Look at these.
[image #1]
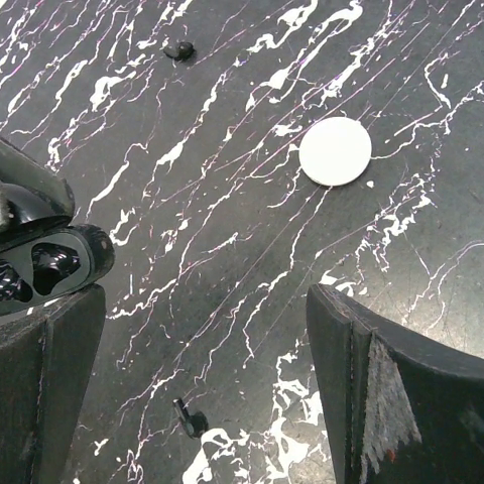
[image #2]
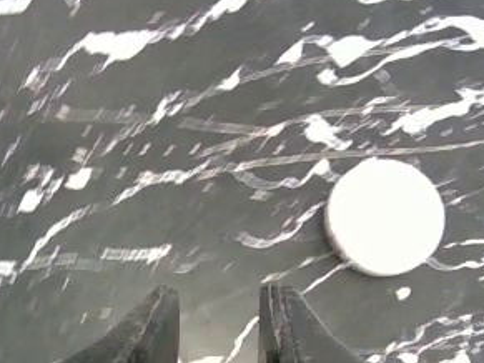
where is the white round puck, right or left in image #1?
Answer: Right
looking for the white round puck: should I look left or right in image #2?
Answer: Right
